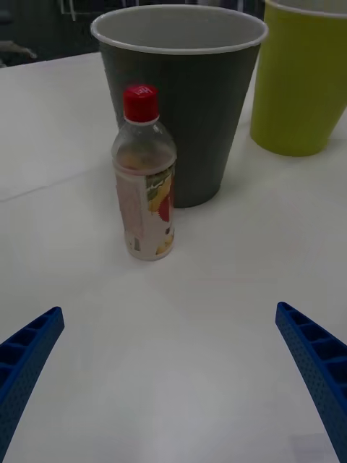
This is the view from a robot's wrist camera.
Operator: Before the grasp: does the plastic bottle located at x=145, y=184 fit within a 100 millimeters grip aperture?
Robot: yep
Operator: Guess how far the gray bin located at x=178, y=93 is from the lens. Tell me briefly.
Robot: Maybe 302 millimeters.
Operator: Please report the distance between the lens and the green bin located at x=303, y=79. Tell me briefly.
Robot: About 444 millimeters from the camera.
